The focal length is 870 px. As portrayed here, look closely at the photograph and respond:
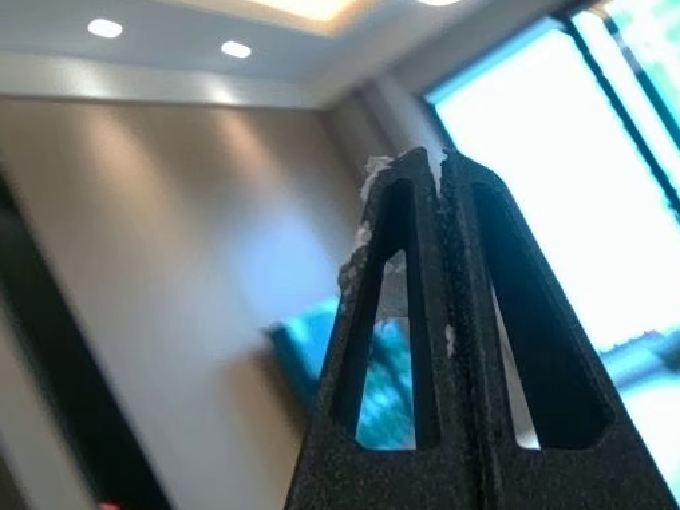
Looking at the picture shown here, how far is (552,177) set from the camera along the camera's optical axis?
14.656 feet

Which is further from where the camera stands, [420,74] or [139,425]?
[420,74]

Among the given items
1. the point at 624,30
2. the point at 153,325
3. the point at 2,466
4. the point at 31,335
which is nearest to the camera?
the point at 2,466

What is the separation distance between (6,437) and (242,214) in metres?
1.642

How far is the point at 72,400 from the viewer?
260.8 centimetres

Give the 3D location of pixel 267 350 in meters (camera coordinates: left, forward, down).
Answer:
(0.287, 3.439, 0.370)

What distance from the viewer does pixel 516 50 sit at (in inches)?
170.78

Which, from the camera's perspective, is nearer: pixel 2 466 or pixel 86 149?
pixel 2 466

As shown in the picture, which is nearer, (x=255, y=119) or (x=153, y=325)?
(x=153, y=325)

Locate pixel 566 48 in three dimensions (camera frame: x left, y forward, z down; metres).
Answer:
(-1.127, 4.243, -1.028)

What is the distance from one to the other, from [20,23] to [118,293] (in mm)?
936

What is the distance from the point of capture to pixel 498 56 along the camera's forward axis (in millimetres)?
4377

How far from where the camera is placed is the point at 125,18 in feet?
10.013

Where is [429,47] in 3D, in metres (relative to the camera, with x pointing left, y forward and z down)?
(-0.464, 4.482, -1.089)

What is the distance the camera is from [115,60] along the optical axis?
133.55 inches

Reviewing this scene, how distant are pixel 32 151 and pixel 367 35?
1961mm

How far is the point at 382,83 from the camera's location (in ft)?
15.004

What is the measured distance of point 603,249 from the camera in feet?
14.637

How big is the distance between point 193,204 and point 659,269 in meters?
2.504

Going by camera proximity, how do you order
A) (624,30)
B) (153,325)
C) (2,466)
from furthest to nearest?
(624,30), (153,325), (2,466)

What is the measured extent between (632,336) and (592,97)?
1315mm

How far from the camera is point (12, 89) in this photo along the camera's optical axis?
2929 mm

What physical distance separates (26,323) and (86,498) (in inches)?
22.16
